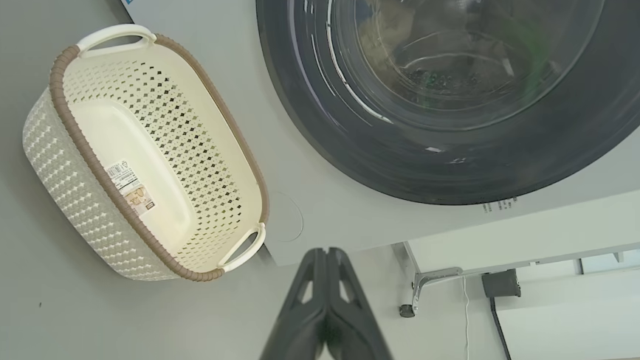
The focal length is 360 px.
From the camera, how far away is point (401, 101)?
51.5 centimetres

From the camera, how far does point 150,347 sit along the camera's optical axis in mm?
474

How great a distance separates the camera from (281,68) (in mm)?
496

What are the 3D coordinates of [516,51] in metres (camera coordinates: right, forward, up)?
(0.240, 0.444, 0.157)

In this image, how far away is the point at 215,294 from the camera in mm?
600

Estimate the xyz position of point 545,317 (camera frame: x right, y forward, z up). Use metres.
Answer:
(2.192, 3.353, -1.336)

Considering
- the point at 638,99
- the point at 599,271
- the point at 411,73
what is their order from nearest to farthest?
the point at 638,99, the point at 411,73, the point at 599,271

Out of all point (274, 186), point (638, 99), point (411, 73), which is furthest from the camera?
point (274, 186)

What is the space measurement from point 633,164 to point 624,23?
16.9 cm

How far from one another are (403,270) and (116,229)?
125.5 centimetres

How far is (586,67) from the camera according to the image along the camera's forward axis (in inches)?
16.17

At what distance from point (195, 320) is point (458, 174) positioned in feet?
1.465

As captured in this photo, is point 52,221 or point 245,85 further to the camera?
point 245,85

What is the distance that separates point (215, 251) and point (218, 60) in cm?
28.9

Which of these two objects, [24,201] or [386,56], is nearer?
[24,201]

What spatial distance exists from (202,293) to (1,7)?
0.468 meters

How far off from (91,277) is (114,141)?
0.193 meters

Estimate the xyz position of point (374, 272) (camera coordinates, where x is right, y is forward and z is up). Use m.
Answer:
(0.186, 1.207, -0.317)

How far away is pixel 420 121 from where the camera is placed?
19.94 inches

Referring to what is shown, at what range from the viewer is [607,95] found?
0.391 metres

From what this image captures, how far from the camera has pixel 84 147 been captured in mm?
334

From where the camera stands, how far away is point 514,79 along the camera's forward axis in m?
0.450

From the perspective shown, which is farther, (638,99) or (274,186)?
(274,186)
